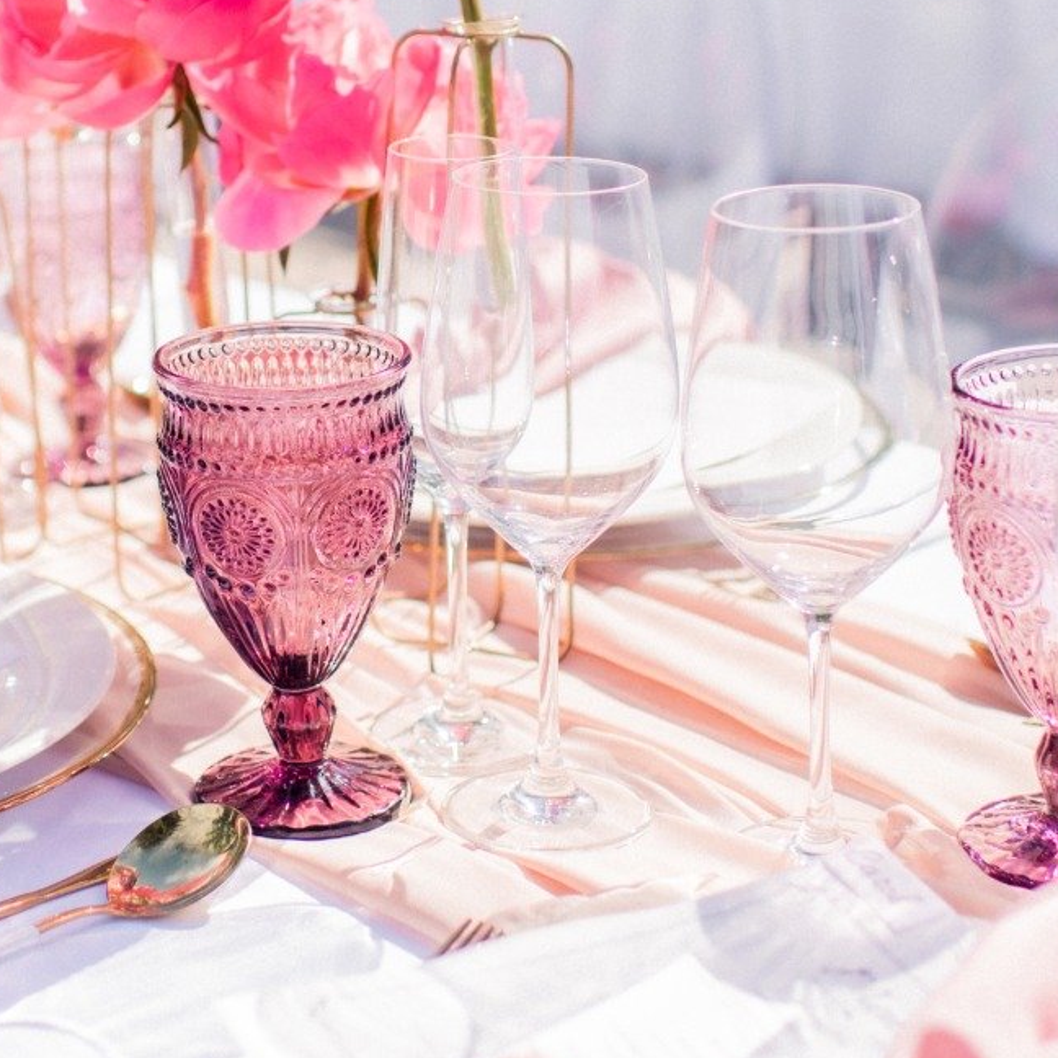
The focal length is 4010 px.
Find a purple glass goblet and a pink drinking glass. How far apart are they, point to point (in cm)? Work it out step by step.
Purple glass goblet: at (289, 541), depth ≈ 127.0 cm
Pink drinking glass: at (1032, 614), depth ≈ 127.4 cm
Gap across the image ≈ 23.7 cm
Depth gap = 127.4 - 127.0 = 0.4 cm
Distance = √(gap across the image² + depth gap²) = √(23.7² + 0.4²) = 23.7 cm
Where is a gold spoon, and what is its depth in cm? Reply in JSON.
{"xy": [123, 872], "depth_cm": 124.7}
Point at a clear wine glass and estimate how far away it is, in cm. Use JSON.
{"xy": [551, 430], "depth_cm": 127.0}
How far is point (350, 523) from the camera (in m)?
1.275
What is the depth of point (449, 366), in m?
1.249
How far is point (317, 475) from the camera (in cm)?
126.5
